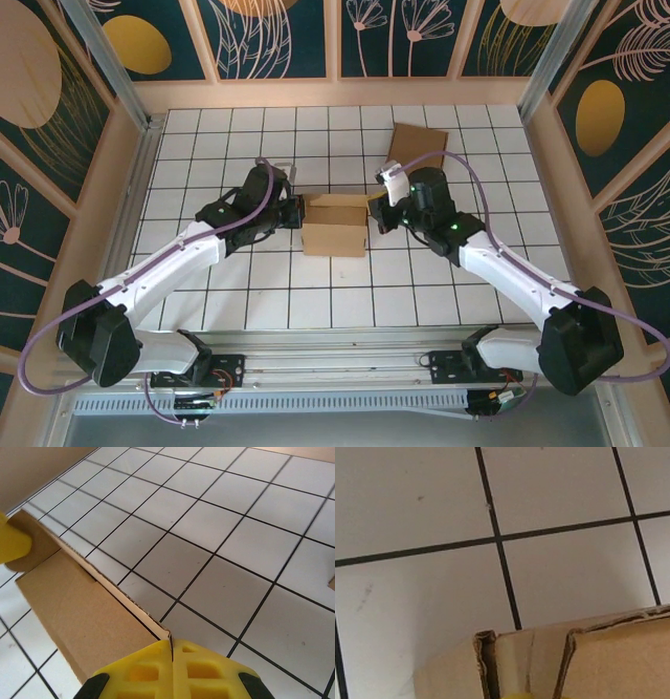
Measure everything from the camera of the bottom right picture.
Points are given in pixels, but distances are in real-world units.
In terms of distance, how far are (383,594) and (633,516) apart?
0.173 metres

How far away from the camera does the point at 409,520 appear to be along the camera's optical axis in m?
0.274

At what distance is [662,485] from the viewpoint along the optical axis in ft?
1.090

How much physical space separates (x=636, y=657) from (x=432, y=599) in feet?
0.535

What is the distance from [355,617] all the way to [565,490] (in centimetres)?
15.2

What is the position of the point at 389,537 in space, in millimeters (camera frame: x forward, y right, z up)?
(269, -64, 20)

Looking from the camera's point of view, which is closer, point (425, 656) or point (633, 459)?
point (425, 656)

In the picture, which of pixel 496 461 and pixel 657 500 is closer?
pixel 496 461

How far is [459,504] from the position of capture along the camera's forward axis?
0.936 ft

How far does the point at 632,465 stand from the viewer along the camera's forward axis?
1.078 feet

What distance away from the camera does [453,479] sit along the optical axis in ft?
0.942

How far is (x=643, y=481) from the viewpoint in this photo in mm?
328

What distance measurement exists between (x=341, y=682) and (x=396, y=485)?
4.42 inches

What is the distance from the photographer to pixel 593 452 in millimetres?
321

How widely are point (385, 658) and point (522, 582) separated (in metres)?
0.090

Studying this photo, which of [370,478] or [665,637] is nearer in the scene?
[665,637]

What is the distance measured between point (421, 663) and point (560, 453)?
16.2 centimetres

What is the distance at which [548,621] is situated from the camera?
287mm

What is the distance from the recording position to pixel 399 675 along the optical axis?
0.841 feet

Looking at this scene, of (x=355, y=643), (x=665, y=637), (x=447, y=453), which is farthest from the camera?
(x=447, y=453)

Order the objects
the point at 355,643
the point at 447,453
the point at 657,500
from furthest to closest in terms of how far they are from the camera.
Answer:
the point at 657,500
the point at 447,453
the point at 355,643

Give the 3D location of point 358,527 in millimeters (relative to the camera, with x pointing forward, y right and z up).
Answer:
(266, -80, 25)

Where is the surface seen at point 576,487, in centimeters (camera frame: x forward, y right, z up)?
(31.1, 5.0, 5.8)
